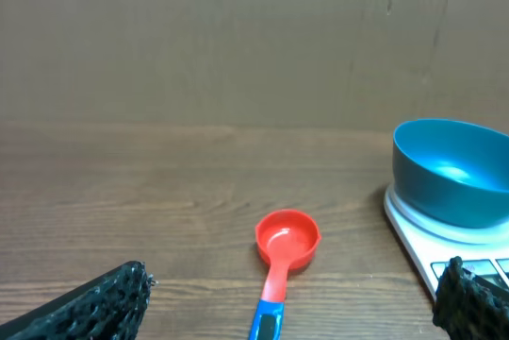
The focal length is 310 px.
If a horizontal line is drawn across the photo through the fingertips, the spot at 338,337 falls below it.
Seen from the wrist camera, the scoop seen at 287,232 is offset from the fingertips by 1.1 centimetres left.
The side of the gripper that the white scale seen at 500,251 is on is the right.
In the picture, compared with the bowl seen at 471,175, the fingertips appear lower.
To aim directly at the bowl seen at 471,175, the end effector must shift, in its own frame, down.
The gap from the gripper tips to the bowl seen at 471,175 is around 39.0 centimetres.
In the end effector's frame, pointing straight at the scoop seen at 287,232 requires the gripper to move down.
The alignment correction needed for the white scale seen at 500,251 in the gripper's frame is 21.6 centimetres right and 14.6 centimetres down.
